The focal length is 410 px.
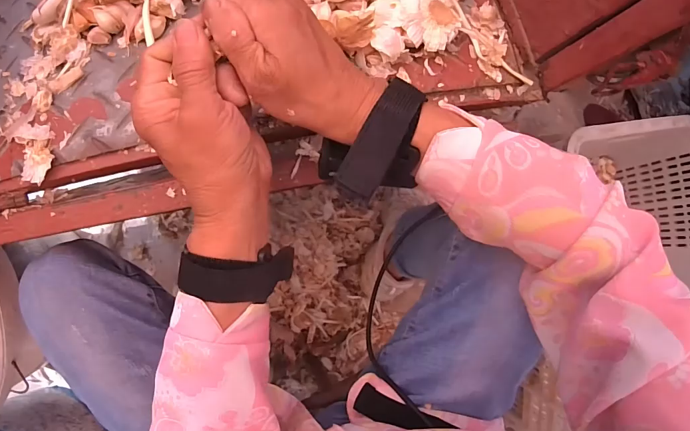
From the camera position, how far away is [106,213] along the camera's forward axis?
28.0 cm

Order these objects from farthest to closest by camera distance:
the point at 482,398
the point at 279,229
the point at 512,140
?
the point at 279,229 > the point at 482,398 > the point at 512,140

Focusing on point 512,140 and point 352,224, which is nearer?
point 512,140

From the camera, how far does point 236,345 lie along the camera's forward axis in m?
0.23

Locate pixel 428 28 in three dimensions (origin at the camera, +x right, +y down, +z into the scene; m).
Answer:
(0.072, -0.147, 0.302)

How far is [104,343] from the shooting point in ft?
0.95

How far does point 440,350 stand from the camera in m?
0.35

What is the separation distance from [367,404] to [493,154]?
244mm

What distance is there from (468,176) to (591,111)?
843 mm

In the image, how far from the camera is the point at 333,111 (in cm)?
21.4

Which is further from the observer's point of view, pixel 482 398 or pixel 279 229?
pixel 279 229

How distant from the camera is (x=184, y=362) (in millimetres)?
221

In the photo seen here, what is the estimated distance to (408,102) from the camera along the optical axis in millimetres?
217

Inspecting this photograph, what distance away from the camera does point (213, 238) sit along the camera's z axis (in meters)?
0.22

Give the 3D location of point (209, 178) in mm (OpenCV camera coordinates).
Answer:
(-69, -19, 202)

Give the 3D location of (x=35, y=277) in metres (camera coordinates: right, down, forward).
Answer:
(-0.260, 0.056, 0.276)

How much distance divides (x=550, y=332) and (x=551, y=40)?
22.5 centimetres

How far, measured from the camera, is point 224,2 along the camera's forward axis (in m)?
0.19

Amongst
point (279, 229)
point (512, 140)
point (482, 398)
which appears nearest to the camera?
point (512, 140)

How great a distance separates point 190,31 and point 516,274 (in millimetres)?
274

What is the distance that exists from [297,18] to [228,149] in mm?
78

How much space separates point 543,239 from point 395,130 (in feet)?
0.36
